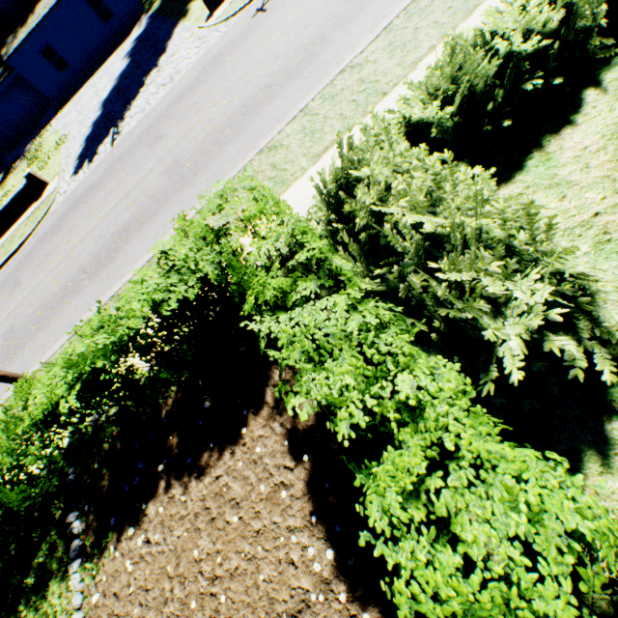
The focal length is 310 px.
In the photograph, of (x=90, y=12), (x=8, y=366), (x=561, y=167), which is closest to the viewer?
(x=561, y=167)

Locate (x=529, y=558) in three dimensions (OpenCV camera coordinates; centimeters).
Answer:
(203, 229, 284)

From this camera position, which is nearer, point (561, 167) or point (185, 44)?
point (561, 167)

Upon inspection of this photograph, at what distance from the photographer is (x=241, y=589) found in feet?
12.7

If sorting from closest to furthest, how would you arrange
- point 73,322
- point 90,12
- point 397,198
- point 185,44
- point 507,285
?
point 507,285 < point 397,198 < point 73,322 < point 185,44 < point 90,12

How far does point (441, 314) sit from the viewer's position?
2.94 meters

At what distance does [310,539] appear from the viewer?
3.74 metres

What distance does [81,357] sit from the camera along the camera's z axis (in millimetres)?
4402

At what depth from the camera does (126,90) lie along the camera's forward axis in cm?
1661

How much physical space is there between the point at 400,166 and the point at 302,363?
9.93 ft

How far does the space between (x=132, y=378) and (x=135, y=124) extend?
43.7ft

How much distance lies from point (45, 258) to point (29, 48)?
72.6ft

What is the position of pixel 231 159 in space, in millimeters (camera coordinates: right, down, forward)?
(-2107, -4044, 8375)

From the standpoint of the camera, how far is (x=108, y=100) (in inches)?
692

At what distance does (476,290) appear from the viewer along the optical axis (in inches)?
110

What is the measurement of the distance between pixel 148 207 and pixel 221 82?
209 inches

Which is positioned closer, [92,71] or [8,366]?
[8,366]

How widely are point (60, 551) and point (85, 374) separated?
3.64 m

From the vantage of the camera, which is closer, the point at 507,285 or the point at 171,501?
the point at 507,285

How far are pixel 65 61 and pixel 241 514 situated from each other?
3426 centimetres

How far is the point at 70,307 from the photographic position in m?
9.26

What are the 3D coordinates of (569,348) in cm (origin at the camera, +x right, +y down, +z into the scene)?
(211, 32, 251)

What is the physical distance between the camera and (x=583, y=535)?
1908 millimetres
